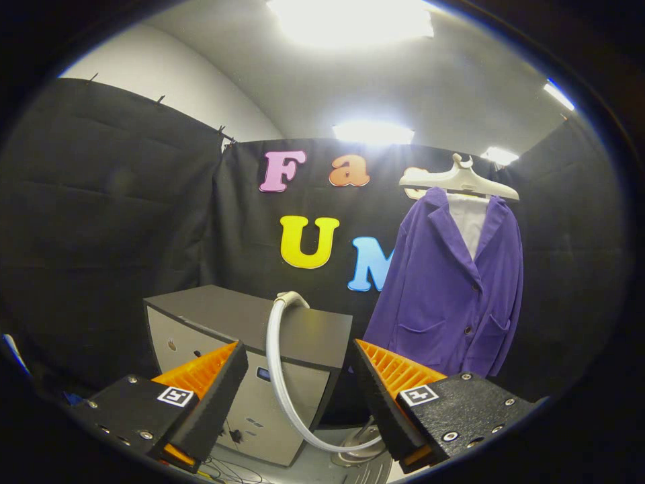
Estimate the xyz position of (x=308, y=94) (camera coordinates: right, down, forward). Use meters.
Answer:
(-0.099, -1.878, 1.912)

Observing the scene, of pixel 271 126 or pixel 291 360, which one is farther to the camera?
pixel 271 126

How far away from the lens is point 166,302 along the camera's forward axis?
46.7cm

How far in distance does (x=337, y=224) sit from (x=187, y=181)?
2.876 ft

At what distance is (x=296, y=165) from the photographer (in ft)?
3.982

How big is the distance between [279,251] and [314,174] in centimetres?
53.3

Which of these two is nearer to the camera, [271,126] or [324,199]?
[324,199]

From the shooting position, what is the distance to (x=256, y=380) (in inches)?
14.52

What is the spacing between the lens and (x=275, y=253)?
1135 millimetres

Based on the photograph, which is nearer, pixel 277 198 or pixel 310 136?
pixel 277 198

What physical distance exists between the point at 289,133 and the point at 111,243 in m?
2.961

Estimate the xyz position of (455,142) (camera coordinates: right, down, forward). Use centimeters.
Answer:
(184.9, -155.2, 228.6)

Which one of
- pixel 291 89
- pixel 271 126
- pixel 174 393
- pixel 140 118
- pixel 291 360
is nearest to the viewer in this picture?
pixel 174 393

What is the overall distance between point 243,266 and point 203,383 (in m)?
1.093

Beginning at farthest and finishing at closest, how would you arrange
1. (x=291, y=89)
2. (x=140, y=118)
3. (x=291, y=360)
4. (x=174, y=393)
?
1. (x=291, y=89)
2. (x=140, y=118)
3. (x=291, y=360)
4. (x=174, y=393)

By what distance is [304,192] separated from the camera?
3.907 feet

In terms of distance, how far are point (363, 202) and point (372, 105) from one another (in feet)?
5.963

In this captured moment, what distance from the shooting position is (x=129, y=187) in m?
0.675

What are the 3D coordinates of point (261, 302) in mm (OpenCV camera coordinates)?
(-185, 216, 638)

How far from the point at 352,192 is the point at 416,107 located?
6.063ft

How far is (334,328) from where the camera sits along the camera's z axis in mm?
511

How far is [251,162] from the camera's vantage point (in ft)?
3.962

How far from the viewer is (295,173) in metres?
1.206
